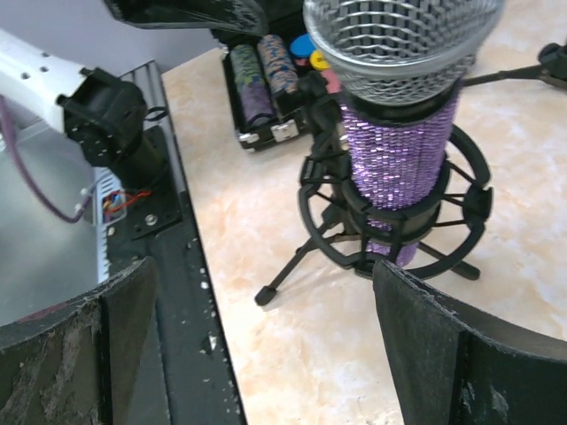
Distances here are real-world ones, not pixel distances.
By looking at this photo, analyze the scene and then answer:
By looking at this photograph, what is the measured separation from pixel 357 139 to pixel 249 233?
0.930ft

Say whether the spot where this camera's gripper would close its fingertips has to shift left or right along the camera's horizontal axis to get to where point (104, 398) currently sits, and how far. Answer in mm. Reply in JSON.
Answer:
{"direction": "left", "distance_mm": 40}

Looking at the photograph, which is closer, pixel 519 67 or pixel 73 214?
pixel 519 67

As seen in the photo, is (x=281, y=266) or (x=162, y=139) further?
(x=162, y=139)

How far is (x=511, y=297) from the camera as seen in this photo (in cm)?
31.5

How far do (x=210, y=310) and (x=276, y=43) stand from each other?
1.253ft

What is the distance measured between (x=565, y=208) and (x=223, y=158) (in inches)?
14.81

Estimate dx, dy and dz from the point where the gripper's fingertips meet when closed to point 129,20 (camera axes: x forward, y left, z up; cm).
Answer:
(4.3, 7.1, 11.9)

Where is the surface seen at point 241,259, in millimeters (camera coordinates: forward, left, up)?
(411, 45, -51)

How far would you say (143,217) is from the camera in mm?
478

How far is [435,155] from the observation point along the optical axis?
6.24 inches

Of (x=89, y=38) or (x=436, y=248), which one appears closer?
(x=436, y=248)

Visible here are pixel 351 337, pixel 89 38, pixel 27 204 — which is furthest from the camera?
pixel 89 38

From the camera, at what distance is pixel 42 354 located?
72 millimetres

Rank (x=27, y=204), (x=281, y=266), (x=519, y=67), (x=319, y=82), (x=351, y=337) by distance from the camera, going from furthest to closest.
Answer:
(x=27, y=204), (x=519, y=67), (x=281, y=266), (x=351, y=337), (x=319, y=82)

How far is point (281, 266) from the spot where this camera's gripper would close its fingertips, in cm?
24.5

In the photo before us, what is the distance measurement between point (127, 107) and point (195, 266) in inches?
7.51

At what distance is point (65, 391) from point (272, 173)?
39.9cm

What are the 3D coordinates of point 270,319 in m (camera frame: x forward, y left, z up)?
(0.363, 0.012, -0.102)

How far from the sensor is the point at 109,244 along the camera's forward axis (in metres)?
0.47

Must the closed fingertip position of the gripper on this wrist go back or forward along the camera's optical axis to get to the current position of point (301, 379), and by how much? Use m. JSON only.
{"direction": "forward", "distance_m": 0.176}

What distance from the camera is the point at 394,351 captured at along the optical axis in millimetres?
123

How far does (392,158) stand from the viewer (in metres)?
0.15

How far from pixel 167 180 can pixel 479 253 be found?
374 mm

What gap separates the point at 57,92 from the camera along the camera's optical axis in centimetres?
38.8

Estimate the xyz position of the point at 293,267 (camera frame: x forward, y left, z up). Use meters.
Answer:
(0.360, -0.009, -0.052)

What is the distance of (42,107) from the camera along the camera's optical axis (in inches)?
15.58
